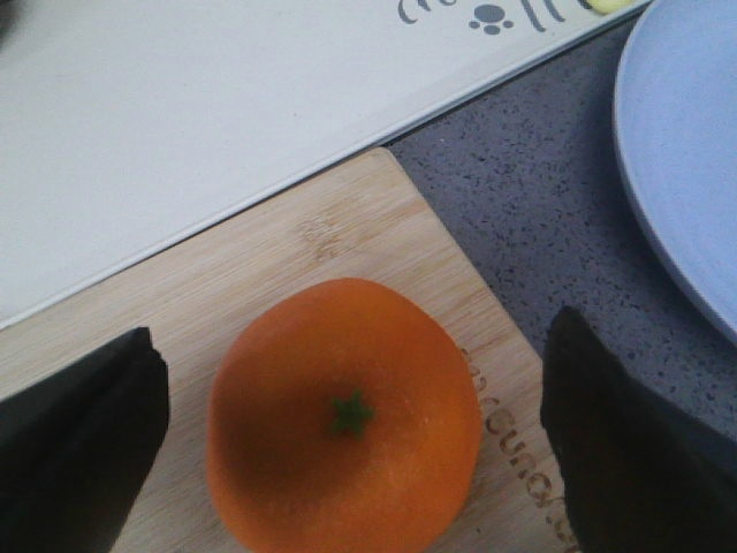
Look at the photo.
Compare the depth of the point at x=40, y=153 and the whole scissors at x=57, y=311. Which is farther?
Can't see any whole scissors
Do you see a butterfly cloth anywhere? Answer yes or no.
No
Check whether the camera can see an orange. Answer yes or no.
Yes
